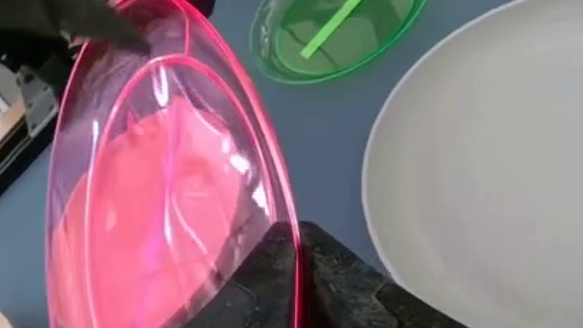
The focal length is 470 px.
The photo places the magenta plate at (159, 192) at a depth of 16.5 cm.
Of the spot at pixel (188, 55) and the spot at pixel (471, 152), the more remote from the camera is the spot at pixel (471, 152).
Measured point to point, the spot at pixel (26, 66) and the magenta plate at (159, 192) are 44.8 cm apart.
